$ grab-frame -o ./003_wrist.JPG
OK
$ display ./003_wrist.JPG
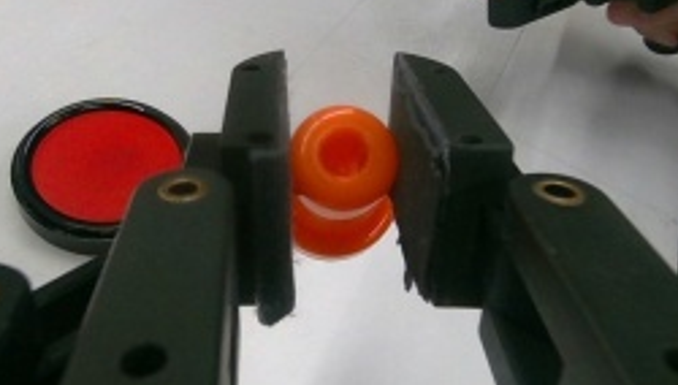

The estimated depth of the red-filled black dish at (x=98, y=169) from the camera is 8.5 in.
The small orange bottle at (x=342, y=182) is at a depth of 4.0 in.
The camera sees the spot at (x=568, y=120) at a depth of 12.9 in.
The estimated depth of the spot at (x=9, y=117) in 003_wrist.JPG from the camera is 9.2 in.
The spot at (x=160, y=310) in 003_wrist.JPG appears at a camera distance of 2.2 in.
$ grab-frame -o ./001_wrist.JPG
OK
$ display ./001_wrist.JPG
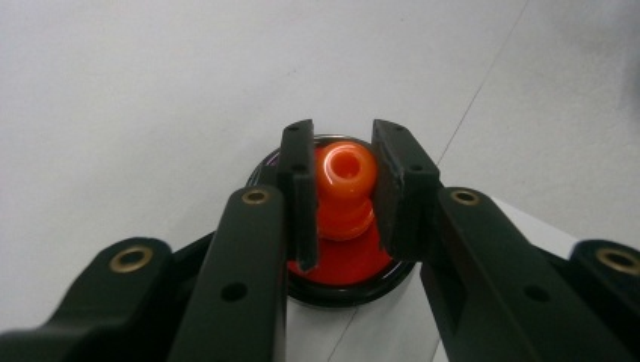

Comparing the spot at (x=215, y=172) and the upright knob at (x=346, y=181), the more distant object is the spot at (x=215, y=172).
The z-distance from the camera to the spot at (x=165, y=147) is 5.6 in.
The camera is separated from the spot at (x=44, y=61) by 6.4 in.
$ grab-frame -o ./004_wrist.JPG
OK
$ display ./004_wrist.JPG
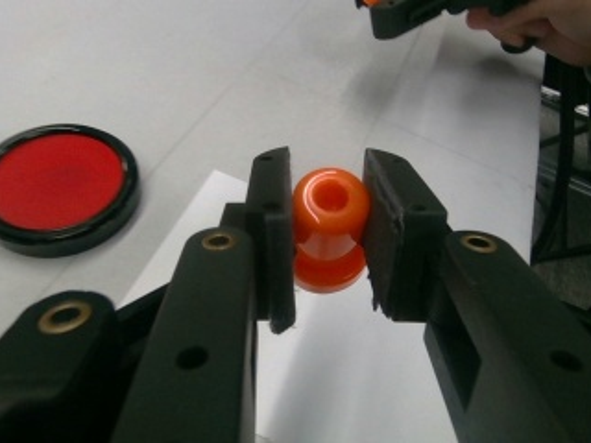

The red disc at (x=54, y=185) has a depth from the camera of 7.0 in.
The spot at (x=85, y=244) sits 6.8 in from the camera.
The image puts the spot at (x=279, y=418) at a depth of 6.0 in.
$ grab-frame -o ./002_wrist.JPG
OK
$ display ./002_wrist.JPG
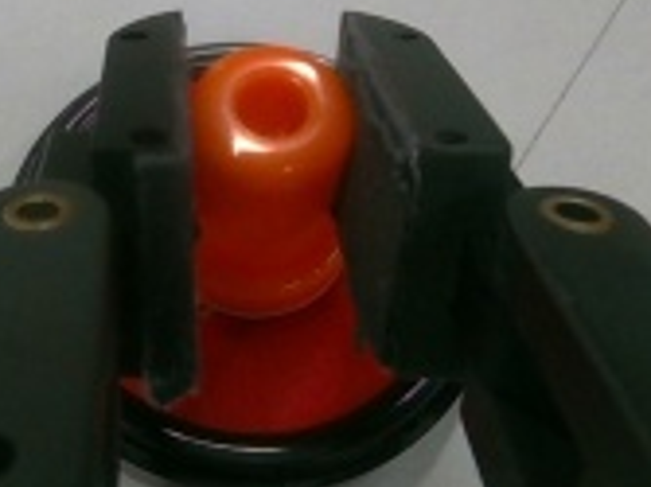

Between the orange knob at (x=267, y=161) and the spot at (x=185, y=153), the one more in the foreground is the spot at (x=185, y=153).
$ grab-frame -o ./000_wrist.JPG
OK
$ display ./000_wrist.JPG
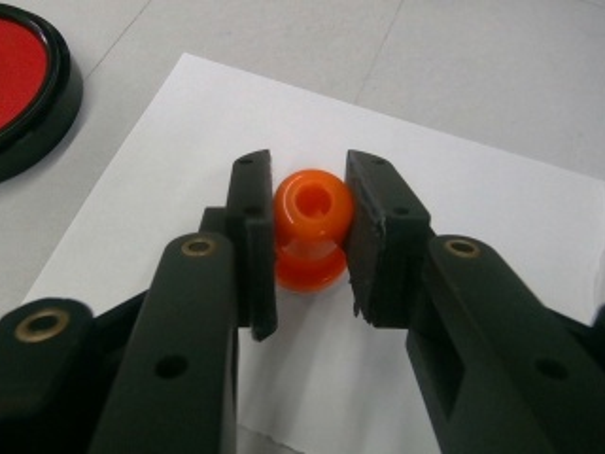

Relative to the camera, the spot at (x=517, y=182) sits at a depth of 5.3 in.
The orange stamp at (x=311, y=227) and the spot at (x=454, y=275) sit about 1.4 in from each other.
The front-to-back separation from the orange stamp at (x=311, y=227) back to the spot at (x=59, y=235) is 0.8 in.
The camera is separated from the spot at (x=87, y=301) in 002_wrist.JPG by 2.3 in.
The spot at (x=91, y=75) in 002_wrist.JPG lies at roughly 5.5 in from the camera.
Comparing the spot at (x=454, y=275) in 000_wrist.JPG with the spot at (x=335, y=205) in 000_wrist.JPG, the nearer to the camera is the spot at (x=454, y=275) in 000_wrist.JPG.
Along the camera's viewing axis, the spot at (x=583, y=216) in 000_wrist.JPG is 5.2 in out.
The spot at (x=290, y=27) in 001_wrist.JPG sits 7.4 in from the camera.
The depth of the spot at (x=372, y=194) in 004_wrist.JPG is 3.8 in.
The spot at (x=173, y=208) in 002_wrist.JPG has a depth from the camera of 2.9 in.
